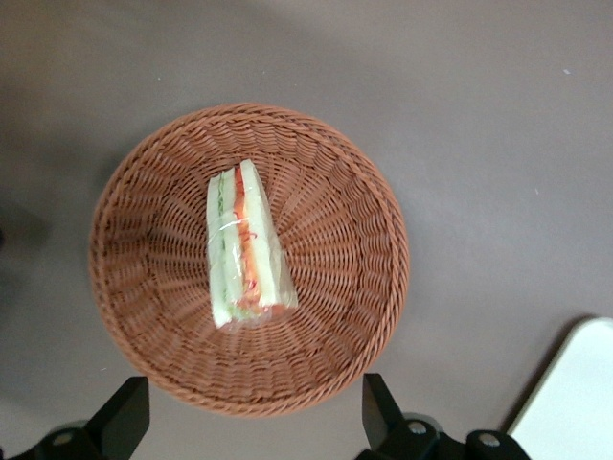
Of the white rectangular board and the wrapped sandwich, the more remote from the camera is the white rectangular board.
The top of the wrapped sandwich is 0.126 m above the work surface.
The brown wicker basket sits 0.374 m from the camera.
